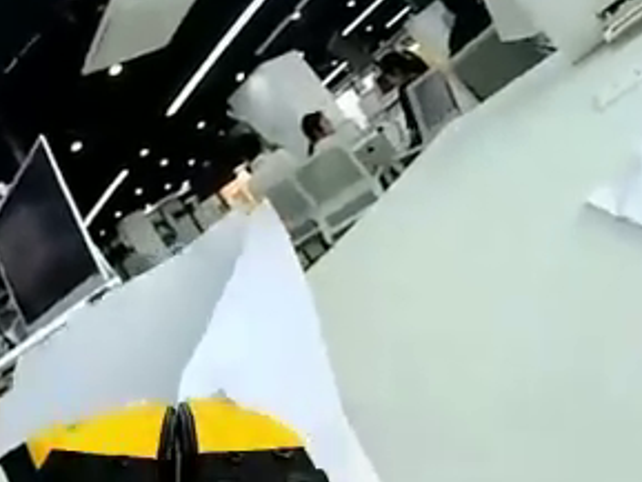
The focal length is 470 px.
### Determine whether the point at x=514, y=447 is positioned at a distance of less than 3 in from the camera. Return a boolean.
False

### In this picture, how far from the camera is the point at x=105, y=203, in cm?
Depth: 521.3 cm.

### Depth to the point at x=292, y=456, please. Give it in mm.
Somewhere near 92 mm.

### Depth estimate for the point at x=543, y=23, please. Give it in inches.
Looks like 24.6 in.

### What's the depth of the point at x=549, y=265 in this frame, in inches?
I'd say 9.9 in.

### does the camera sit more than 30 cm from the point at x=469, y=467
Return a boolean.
False

